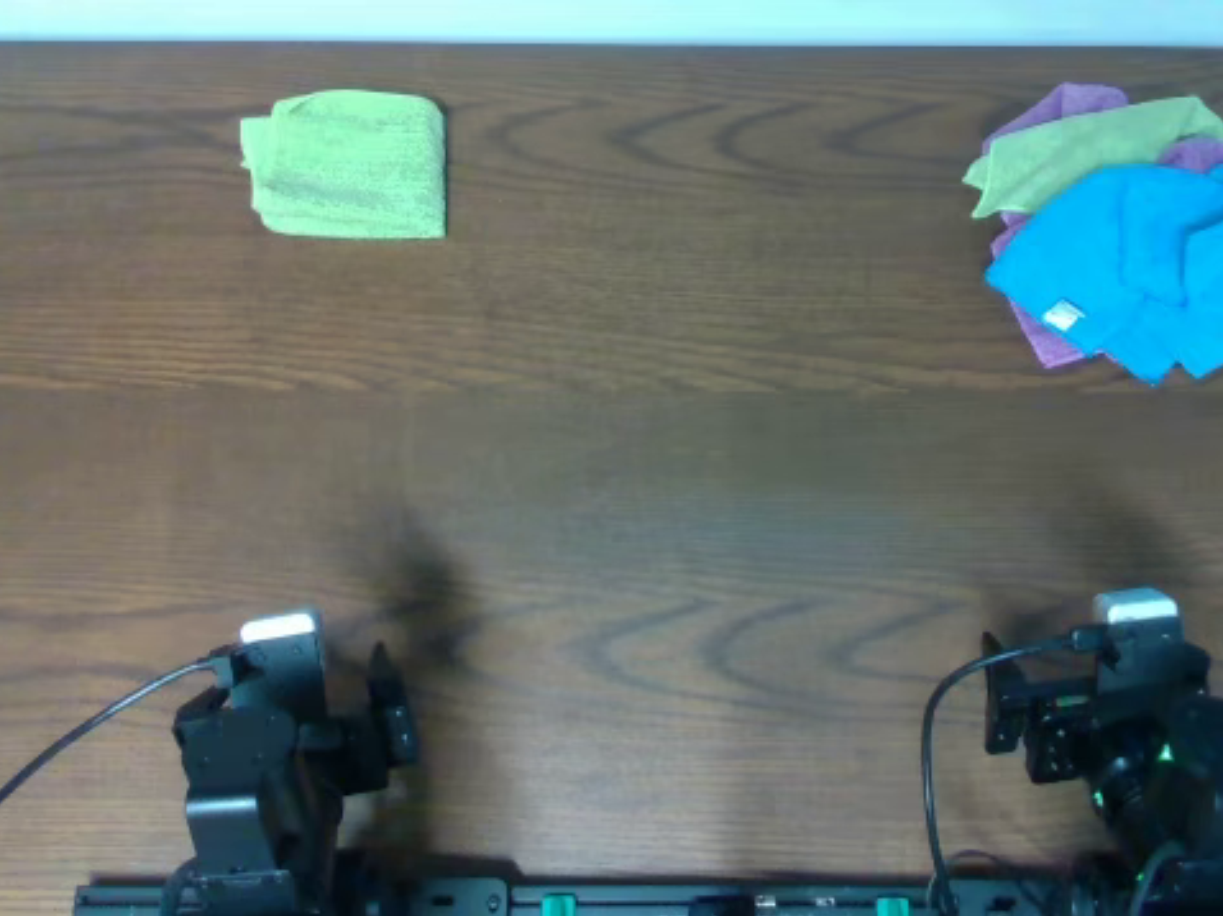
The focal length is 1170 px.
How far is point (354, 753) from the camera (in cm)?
72.0
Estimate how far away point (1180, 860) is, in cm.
60.2
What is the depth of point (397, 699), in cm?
73.9
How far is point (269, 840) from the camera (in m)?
0.581
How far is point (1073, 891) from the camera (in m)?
0.699
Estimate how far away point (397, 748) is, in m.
0.750
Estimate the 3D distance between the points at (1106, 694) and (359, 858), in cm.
46.3
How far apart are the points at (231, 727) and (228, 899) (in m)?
0.086
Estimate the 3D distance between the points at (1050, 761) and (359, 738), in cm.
42.9
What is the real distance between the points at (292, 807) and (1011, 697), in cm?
42.2
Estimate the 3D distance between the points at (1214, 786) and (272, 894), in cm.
47.7
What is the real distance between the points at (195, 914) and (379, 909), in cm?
12.5
